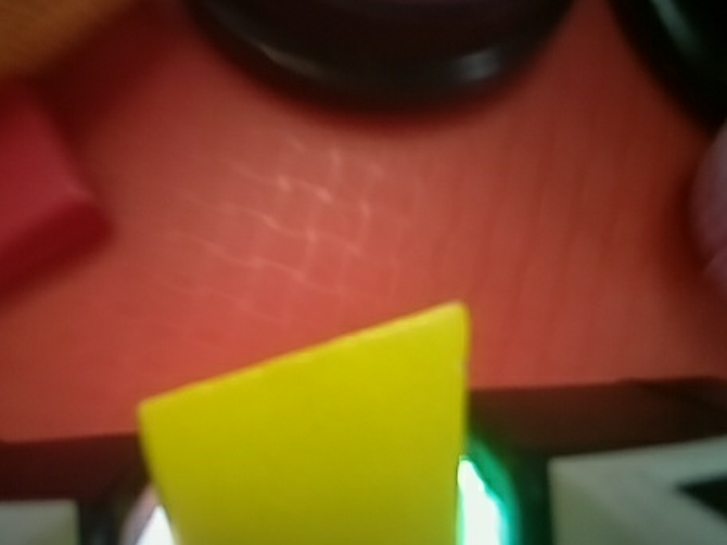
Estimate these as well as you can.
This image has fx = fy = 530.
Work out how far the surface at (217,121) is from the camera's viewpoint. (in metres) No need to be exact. 0.13 metres
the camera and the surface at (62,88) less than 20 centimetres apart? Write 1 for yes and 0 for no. 1
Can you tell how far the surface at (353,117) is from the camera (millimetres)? 133 millimetres
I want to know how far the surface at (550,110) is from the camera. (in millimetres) 142 millimetres
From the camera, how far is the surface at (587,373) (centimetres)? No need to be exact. 13 centimetres
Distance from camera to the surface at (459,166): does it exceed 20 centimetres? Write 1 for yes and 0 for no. 0
